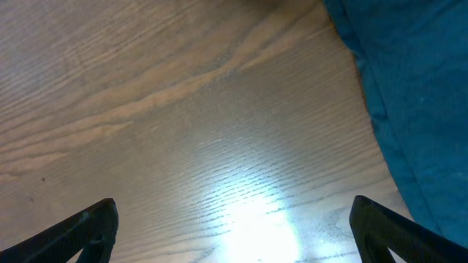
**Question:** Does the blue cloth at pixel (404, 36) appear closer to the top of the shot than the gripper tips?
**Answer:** Yes.

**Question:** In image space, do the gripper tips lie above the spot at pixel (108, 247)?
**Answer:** Yes.

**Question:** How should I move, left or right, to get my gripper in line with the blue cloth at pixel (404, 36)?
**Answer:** Going by the photo, right.

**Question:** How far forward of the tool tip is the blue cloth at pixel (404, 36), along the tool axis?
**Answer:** It's 15.9 cm.

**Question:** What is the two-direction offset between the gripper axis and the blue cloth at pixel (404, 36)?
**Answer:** The gripper should go 15.6 cm to the right and 6.1 cm up.

